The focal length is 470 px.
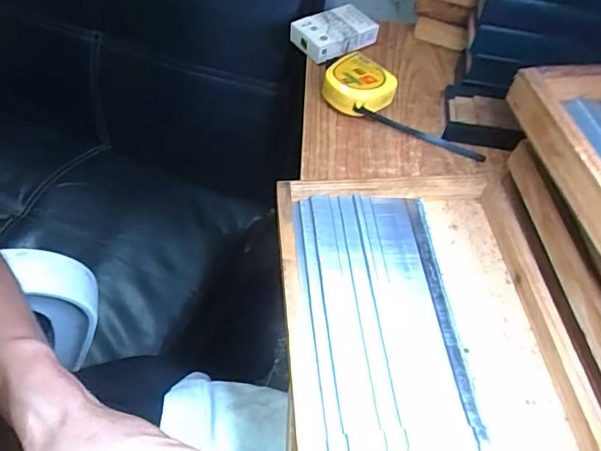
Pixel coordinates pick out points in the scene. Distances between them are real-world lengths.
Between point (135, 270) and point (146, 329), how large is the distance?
10.7 cm

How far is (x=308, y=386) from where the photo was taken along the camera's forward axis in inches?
12.49

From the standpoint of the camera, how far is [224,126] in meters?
0.908

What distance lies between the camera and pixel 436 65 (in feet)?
1.811

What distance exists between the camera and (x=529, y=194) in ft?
1.287

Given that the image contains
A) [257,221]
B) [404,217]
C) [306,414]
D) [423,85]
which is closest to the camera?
[306,414]

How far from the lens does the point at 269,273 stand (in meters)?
1.123

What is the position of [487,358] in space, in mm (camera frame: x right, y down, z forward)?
(136, 97, 342)

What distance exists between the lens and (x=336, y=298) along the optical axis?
357mm

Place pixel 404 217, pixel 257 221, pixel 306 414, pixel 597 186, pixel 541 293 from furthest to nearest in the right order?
pixel 257 221 → pixel 404 217 → pixel 541 293 → pixel 306 414 → pixel 597 186

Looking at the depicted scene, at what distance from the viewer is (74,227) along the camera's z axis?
801 millimetres

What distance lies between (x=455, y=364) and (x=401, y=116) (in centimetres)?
26.6

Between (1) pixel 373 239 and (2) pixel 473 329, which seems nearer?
(2) pixel 473 329

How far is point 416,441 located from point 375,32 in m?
0.449

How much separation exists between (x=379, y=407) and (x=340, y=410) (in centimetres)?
2.6

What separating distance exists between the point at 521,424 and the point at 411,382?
0.254ft

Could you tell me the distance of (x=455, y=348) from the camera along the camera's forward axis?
1.133 ft

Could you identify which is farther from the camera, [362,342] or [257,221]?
[257,221]

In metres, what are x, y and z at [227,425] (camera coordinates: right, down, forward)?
(-0.071, 0.197, 0.463)

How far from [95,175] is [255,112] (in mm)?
343

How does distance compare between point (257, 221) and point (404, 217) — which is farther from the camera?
point (257, 221)

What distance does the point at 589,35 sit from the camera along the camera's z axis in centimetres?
44.3

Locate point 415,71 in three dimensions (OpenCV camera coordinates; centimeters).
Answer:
(13.3, -17.8, 54.3)
